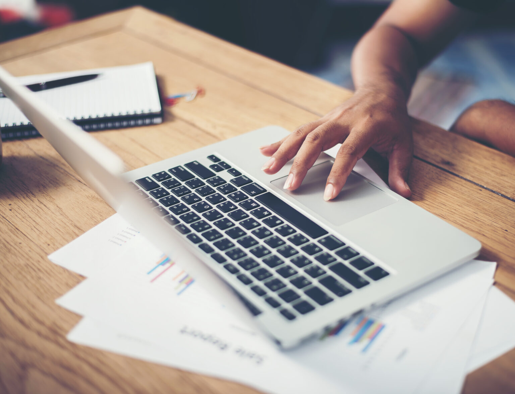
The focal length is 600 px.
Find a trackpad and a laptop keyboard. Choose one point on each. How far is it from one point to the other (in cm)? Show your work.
Trackpad: at (344, 202), depth ~ 62.0 cm
Laptop keyboard: at (258, 237), depth ~ 56.3 cm
Offset across the image ~ 9.4 cm
Depth offset = 62.0 - 56.3 = 5.7 cm
Total distance = sqrt(offset across the image**2 + depth offset**2) = sqrt(9.4**2 + 5.7**2) = 11.0 cm
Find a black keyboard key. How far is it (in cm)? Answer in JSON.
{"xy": [291, 215], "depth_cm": 59.2}
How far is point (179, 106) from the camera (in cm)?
83.0
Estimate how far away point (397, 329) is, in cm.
50.7
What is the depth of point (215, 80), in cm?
90.5
